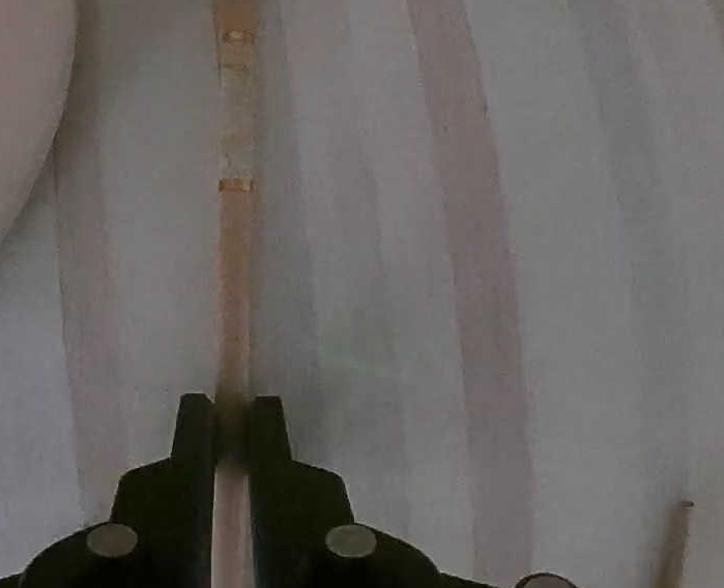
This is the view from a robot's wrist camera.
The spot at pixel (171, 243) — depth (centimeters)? 13.0 cm
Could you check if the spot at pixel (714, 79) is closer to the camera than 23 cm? Yes
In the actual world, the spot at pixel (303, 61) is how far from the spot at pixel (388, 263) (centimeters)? 4.8 cm
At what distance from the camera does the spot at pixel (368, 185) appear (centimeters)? 13.2 cm
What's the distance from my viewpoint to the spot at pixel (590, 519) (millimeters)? 131 mm
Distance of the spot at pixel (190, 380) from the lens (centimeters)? 13.0 cm
